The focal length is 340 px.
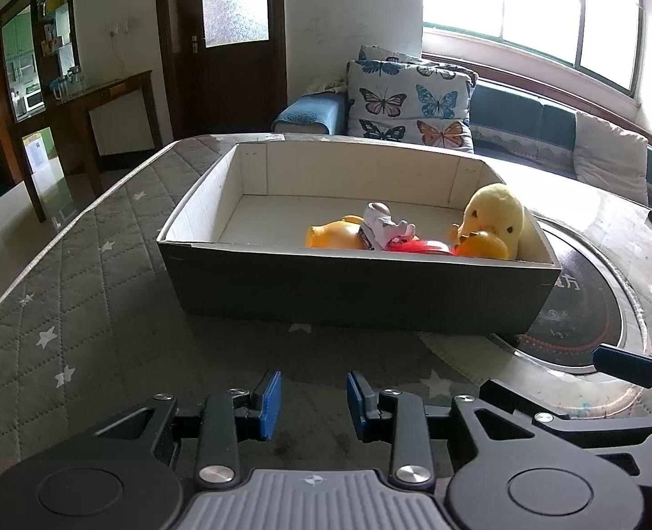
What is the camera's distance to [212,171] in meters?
0.282

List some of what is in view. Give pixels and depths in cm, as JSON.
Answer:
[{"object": "grey quilted star cover", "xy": [64, 304], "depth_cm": 25.1}, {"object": "yellow-orange toy", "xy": [336, 236], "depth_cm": 23.7}, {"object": "dark cardboard box", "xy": [358, 291], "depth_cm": 20.9}, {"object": "yellow plush duck", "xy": [496, 218], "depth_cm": 21.9}, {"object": "red toy", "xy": [422, 246], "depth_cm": 20.8}, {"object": "orange toy", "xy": [481, 246], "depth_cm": 20.4}]

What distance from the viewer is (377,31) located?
5.001ft

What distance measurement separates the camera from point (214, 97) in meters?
2.027

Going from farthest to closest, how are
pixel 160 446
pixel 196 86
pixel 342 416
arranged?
pixel 196 86 > pixel 342 416 > pixel 160 446

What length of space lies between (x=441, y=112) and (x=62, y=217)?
2.429m

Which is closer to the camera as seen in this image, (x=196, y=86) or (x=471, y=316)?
(x=471, y=316)

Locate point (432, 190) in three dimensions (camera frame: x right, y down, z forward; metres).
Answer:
(0.118, -0.085, 0.356)

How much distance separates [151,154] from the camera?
2161mm

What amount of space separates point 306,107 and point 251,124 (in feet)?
3.288

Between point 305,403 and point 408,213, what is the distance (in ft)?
0.778

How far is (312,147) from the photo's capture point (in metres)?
0.338

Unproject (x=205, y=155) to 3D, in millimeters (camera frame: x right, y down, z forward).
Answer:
(-200, -188, 522)

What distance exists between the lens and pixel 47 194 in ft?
7.062

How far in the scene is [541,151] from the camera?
154.5cm

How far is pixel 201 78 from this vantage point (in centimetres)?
195.3

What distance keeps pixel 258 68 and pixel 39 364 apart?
216.1 centimetres

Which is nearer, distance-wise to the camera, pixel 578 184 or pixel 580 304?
pixel 580 304
